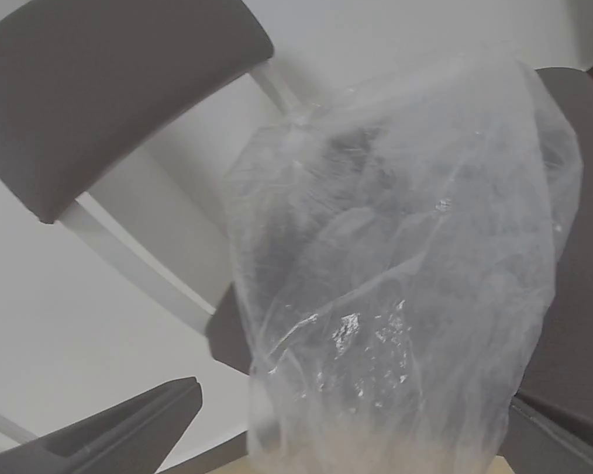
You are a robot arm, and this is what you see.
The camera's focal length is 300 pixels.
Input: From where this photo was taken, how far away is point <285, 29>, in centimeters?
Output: 51.8
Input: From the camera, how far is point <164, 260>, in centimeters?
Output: 38.9
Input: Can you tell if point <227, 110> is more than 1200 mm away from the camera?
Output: No
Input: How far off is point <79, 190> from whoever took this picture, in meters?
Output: 0.236
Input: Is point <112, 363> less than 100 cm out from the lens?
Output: Yes
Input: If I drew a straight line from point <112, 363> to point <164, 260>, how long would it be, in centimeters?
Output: 24.6
